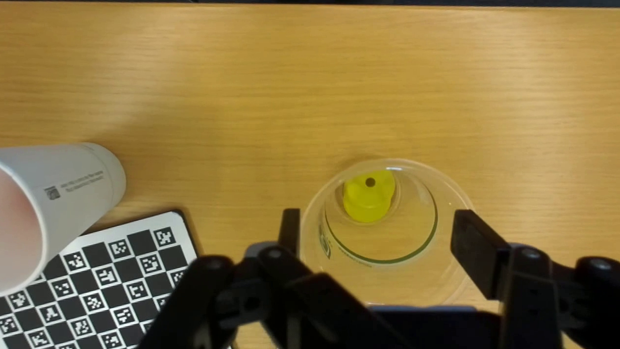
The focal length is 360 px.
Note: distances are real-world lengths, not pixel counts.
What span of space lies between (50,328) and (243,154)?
23.2 cm

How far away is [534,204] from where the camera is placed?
0.938ft

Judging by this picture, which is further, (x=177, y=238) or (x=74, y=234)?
(x=177, y=238)

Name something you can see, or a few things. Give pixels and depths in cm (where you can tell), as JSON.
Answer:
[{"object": "white cup", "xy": [70, 190], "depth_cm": 22.1}, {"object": "clear cup", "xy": [403, 280]}]

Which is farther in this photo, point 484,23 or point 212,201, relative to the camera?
point 212,201

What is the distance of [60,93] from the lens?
0.921 feet

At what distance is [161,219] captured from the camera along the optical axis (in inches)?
11.63

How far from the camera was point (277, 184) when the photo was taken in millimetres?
291

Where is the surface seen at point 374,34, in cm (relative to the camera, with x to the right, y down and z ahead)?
(4.7, -10.1, 26.1)

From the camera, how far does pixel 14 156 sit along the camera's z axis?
0.201 meters

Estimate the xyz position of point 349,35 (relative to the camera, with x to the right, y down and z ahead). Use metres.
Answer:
(0.028, -0.101, 0.261)

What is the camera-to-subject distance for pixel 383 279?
0.309m

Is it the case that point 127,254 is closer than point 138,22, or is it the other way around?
point 138,22

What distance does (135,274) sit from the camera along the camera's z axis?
306 mm

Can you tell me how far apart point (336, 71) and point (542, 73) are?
150 millimetres

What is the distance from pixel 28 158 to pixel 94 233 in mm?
108

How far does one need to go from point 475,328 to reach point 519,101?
232 millimetres

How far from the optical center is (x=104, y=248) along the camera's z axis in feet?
0.986
